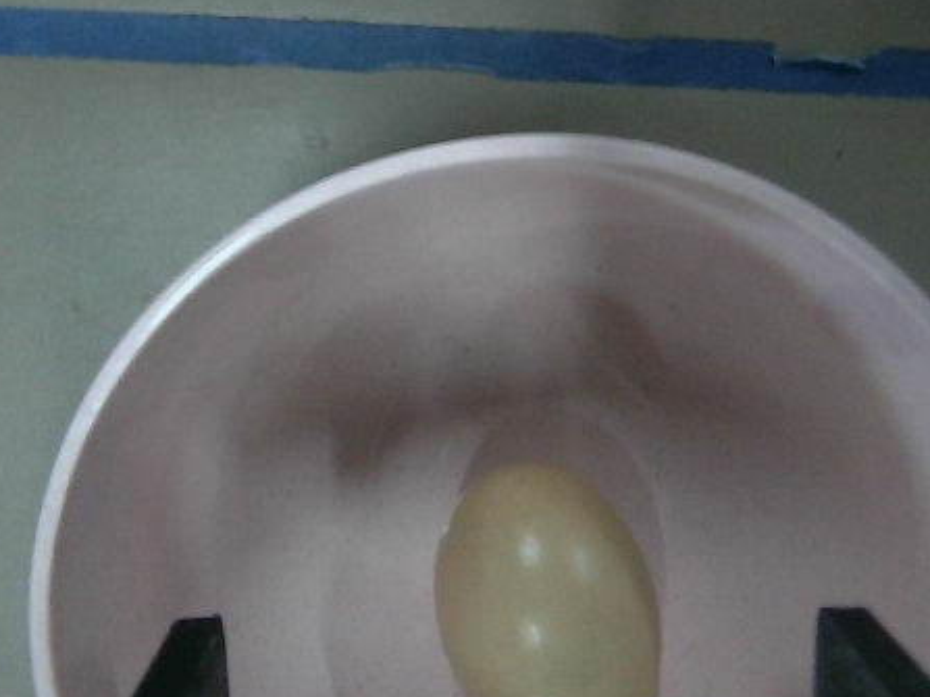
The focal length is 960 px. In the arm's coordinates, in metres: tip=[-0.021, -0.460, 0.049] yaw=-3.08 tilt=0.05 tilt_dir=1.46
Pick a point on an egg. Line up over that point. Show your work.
Egg: pixel (541, 585)
Where the gripper would land: (505, 584)
Error right in the image ≈ 0.007 m
Error up in the image ≈ 0.000 m
Image right, in the arm's axes = (cos(yaw), sin(yaw)) = (cos(-3.08), sin(-3.08)) = (-0.998, -0.062)
Image up, in the arm's axes = (-sin(yaw), cos(yaw)) = (0.062, -0.998)
Move = error right * image right + error up * image up = 0.007 * (-0.998, -0.062) + 0.000 * (0.062, -0.998) = (-0.007, 0.000) m
Target = tip + move = (-0.021, -0.460) + (-0.007, 0.000) = (-0.028, -0.460) m
Length of the move = sqrt((-0.007)^2 + 0.000^2) = 0.007 m
Lined up before the move (within 0.02 m)? 0.007 < 0.02, so yes
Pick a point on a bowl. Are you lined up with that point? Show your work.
Bowl: pixel (629, 315)
Where the gripper would land: (505, 584)
Error right in the image ≈ 0.026 m
Error up in the image ≈ 0.047 m
Image right, in the arm's axes = (cos(yaw), sin(yaw)) = (cos(-3.08), sin(-3.08)) = (-0.998, -0.062)
Image up, in the arm's axes = (-sin(yaw), cos(yaw)) = (0.062, -0.998)
Move = error right * image right + error up * image up = 0.026 * (-0.998, -0.062) + 0.047 * (0.062, -0.998) = (-0.023, -0.049) m
Target = tip + move = (-0.021, -0.460) + (-0.023, -0.049) = (-0.044, -0.509) m
Length of the move = sqrt((-0.023)^2 + (-0.049)^2) = 0.054 m
Lined up (within 0.02 m)? 0.054 >= 0.02, so no
